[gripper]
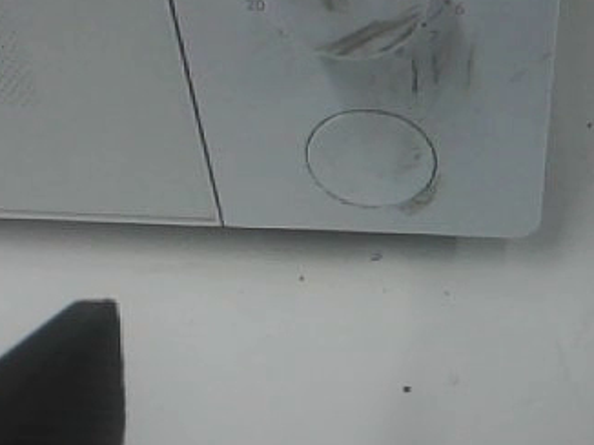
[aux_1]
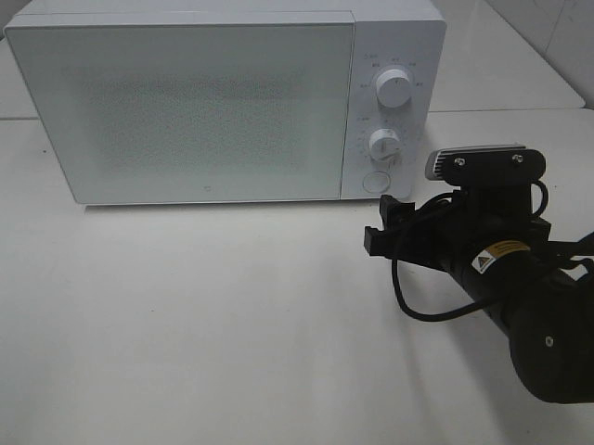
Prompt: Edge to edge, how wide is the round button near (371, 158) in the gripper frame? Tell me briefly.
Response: For the round button near (371, 158) in the gripper frame, the width is 36 mm.

